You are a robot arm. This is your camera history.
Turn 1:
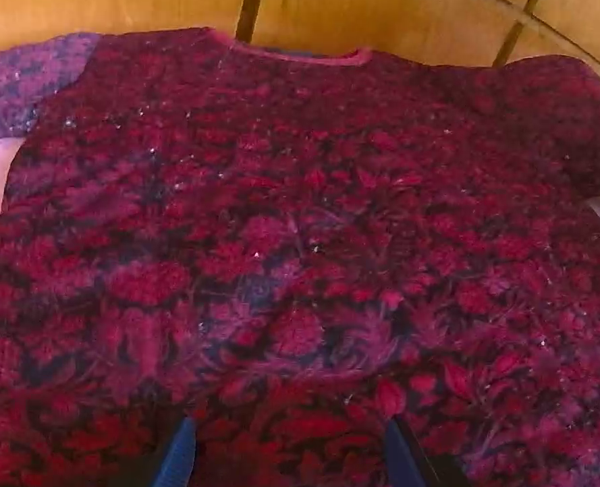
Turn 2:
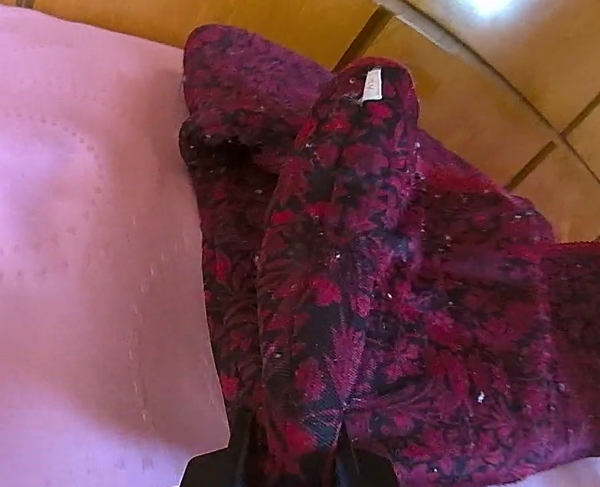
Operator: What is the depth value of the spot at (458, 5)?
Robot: 462 millimeters, roughly.
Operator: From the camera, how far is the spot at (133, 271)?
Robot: Close to 169 millimeters.
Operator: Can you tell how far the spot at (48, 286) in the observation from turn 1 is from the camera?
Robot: Depth: 126 millimeters.
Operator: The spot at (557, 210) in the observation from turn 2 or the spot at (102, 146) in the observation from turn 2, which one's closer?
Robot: Looks like the spot at (102, 146) in the observation from turn 2.
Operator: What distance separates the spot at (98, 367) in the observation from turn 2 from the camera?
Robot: Depth: 131 millimeters.
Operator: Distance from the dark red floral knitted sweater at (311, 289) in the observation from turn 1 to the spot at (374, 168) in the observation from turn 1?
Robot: Somewhere around 102 millimeters.
